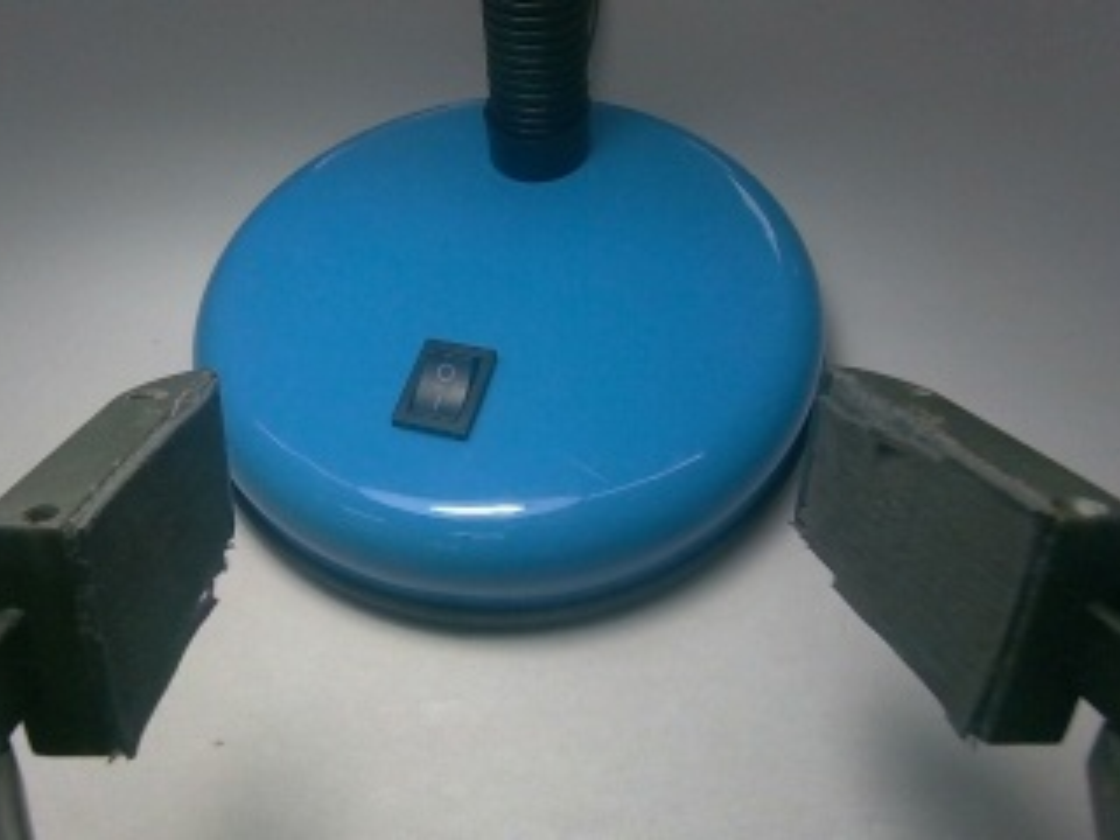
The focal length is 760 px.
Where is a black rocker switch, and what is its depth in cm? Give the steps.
Location: (439, 404)
Endpoints: (411, 376), (480, 401)
Size in the image = √((480 - 411)² + (401 - 376)²) = 73 px
True size ≈ 1.5 cm
Depth = focal length · true size / size in the image = 760 · 1.5 / 73 = 15.6 cm
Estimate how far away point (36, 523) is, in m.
0.065
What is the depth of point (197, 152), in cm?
24.5
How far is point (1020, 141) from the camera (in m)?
0.211
